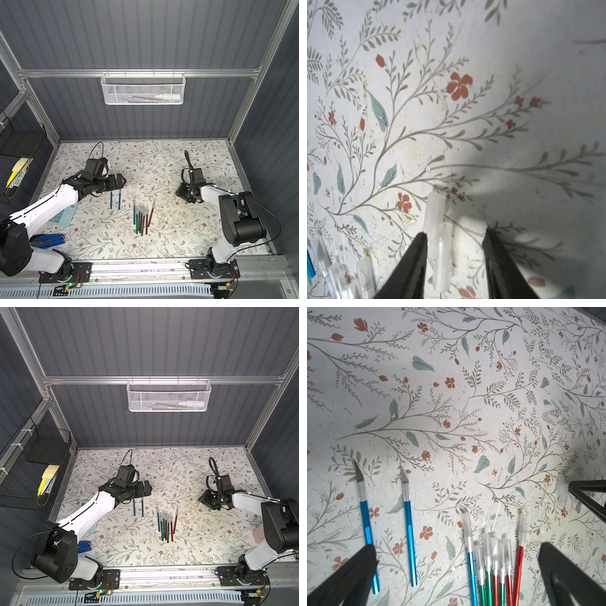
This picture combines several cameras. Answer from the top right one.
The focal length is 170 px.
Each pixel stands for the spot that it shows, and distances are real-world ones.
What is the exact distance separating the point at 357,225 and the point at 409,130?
124mm

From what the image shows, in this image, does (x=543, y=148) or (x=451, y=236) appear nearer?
(x=543, y=148)

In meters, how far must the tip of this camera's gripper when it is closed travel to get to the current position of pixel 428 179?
0.040

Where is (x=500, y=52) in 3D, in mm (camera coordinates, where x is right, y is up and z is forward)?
(20, 41, 75)

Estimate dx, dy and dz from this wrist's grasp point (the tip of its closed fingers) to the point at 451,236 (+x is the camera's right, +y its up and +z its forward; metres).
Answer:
(-0.005, -0.003, 0.013)

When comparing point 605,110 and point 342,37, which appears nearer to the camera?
point 605,110

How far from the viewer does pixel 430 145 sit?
0.105 metres

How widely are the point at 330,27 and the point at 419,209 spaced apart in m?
0.153

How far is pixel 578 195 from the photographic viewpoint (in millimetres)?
70

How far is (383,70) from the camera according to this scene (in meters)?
0.115

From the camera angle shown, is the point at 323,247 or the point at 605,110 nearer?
the point at 605,110

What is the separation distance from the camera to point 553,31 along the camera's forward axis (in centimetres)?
6.4

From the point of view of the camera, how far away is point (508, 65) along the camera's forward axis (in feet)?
0.245

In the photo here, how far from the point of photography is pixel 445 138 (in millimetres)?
99

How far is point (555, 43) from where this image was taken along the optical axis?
6.5cm

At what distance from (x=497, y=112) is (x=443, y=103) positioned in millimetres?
32

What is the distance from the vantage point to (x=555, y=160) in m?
0.072

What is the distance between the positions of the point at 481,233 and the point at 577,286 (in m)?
0.048

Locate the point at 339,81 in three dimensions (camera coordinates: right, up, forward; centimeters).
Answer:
(-9.9, 5.4, 14.3)

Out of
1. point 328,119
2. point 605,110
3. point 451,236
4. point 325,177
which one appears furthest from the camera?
point 325,177

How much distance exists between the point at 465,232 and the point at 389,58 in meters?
0.114

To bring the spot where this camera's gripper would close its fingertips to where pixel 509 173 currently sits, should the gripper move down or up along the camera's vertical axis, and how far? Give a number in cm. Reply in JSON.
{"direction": "up", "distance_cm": 3.8}

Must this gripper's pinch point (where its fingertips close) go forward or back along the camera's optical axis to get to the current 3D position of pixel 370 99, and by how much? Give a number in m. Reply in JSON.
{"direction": "forward", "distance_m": 0.030}

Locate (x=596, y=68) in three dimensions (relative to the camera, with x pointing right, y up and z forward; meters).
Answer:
(0.051, 0.027, 0.060)

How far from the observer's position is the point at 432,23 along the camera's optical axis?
0.090 meters

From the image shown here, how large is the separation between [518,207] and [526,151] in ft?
0.090

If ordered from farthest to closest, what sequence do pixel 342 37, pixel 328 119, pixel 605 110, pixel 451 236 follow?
pixel 328 119
pixel 342 37
pixel 451 236
pixel 605 110
